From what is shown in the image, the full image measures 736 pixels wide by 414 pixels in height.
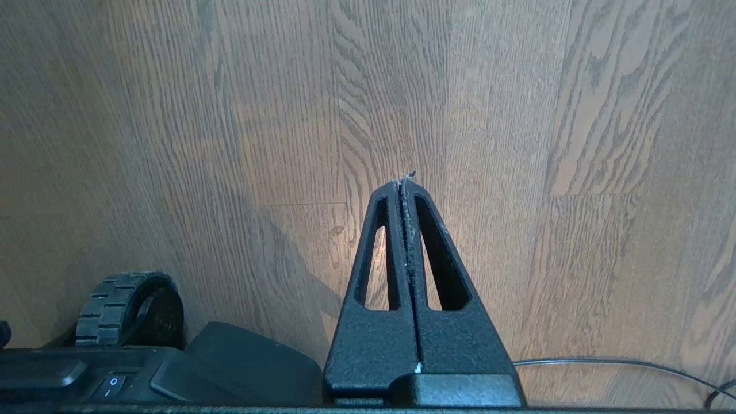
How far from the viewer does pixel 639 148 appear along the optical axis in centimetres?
43.4

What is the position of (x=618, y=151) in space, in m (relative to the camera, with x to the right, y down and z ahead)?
(0.295, -0.068, 0.435)

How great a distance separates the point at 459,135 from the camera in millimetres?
432

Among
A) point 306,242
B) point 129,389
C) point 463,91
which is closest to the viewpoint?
point 129,389

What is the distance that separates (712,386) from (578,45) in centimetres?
60.1

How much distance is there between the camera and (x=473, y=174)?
0.450 m

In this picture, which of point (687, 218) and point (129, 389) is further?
point (687, 218)

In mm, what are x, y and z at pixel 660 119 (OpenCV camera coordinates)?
(335, -103, 420)

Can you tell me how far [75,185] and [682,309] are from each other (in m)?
0.866

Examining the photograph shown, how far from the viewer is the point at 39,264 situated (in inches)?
20.66

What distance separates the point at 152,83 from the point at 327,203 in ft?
0.809

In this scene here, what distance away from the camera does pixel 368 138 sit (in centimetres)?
43.8

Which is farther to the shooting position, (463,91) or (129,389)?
(463,91)

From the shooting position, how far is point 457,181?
45.5cm

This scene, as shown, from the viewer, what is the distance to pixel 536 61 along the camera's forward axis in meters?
0.395

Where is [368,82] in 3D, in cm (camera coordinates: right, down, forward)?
(-0.3, -14.1, 41.2)

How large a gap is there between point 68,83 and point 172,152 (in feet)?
0.440

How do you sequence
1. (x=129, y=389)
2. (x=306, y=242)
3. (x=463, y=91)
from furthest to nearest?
(x=306, y=242), (x=463, y=91), (x=129, y=389)

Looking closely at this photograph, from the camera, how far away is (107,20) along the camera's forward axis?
39.4cm

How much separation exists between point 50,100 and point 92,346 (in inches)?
11.50

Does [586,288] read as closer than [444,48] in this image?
No

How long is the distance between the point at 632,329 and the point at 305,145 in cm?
55.1

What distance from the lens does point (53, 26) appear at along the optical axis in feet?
1.305
